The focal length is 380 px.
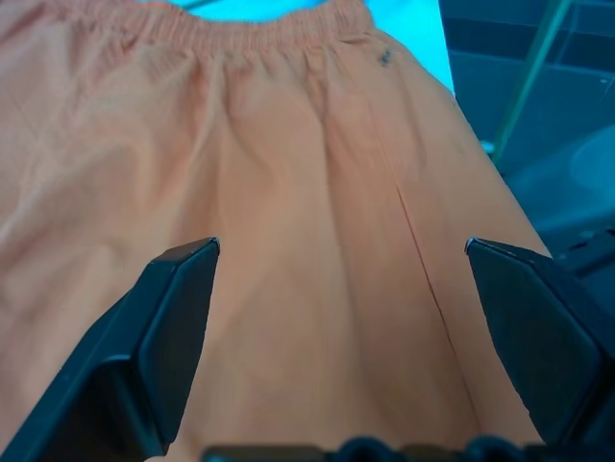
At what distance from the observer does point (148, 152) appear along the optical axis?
0.632ft

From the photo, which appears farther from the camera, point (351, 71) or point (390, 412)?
point (351, 71)

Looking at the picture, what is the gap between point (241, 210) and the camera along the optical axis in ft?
0.590

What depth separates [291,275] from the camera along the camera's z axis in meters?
0.165

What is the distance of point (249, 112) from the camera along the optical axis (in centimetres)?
20.7

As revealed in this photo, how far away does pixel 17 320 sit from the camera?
15.5 cm

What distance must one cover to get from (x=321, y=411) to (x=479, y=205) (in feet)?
0.359

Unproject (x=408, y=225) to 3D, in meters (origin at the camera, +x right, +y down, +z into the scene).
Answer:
(0.044, -0.003, 0.167)

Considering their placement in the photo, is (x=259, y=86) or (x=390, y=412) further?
(x=259, y=86)

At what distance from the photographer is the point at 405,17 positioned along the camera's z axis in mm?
269

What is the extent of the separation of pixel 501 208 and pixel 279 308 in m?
0.107

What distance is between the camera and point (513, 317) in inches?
3.29

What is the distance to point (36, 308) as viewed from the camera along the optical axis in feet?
0.517

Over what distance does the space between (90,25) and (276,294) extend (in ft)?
0.680

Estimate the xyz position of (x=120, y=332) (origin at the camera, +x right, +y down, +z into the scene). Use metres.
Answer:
(-0.031, 0.016, 0.062)

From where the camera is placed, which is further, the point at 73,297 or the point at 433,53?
the point at 433,53

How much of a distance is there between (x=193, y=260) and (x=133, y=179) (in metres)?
0.122

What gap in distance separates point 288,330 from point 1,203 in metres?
0.152

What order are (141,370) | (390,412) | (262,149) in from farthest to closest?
(262,149), (390,412), (141,370)

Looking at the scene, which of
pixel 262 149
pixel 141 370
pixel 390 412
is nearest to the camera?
pixel 141 370

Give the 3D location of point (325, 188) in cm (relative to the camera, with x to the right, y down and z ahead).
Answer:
(0.8, -2.1, 17.8)

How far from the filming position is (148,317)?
65mm

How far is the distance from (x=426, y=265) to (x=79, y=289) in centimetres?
14.8
